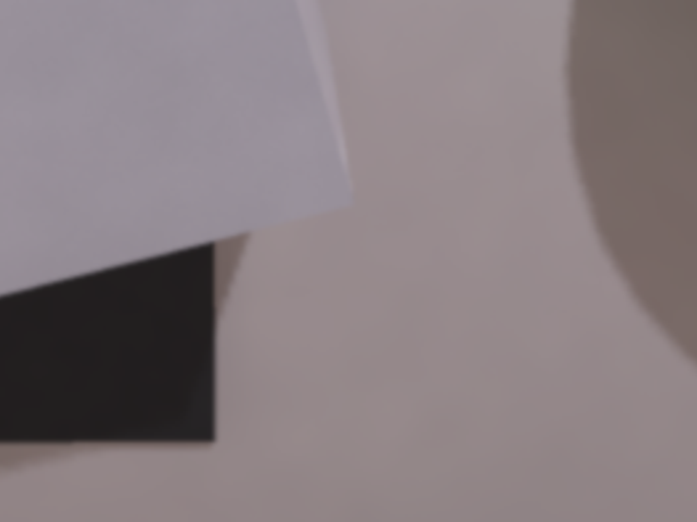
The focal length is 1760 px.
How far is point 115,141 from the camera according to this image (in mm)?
271

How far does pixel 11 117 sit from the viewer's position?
0.878ft

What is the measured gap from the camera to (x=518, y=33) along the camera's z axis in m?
0.34

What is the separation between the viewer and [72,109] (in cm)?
26.8

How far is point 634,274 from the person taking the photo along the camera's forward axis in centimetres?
37.5

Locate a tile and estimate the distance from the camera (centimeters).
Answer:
(70,359), 37.2 centimeters

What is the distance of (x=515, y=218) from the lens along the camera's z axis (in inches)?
14.40
